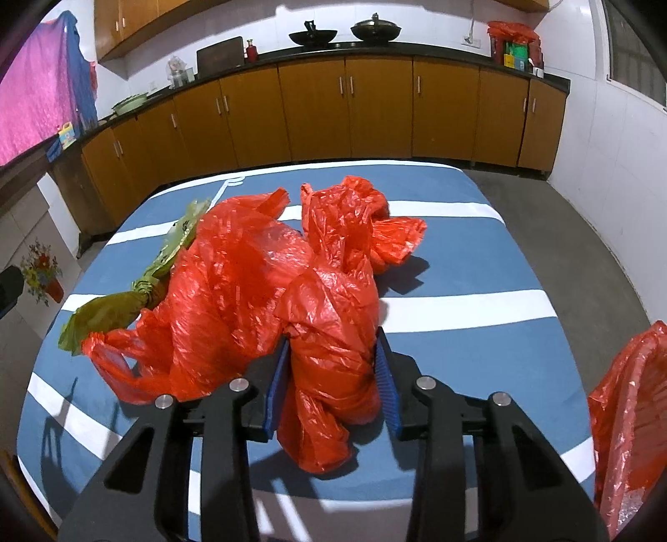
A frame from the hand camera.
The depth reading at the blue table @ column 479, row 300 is 6.8 in.
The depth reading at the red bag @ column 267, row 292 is 4.7 in.
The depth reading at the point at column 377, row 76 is 44.2 in.
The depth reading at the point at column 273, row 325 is 4.4 in.
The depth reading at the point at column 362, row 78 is 44.8 in.
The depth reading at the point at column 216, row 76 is 43.8 in.
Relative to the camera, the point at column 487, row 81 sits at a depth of 39.6 in.
